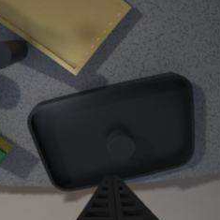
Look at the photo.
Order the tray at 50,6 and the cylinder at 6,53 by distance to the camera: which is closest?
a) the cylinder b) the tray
a

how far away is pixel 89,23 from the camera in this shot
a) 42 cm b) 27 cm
b

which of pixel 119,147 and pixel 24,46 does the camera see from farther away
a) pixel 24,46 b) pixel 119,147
b

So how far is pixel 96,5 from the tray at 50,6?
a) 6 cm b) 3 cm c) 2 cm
a

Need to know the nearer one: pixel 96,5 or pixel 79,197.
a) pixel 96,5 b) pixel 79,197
a

